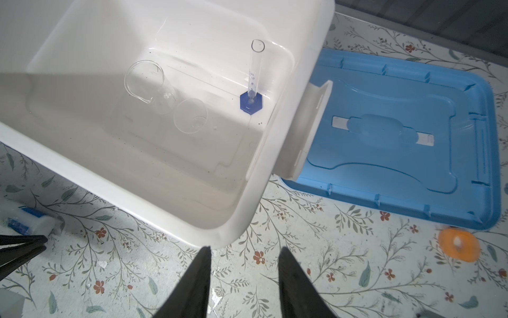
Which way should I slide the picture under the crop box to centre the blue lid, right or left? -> left
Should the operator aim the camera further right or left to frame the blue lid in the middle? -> right
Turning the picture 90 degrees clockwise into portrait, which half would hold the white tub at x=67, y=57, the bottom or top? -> top
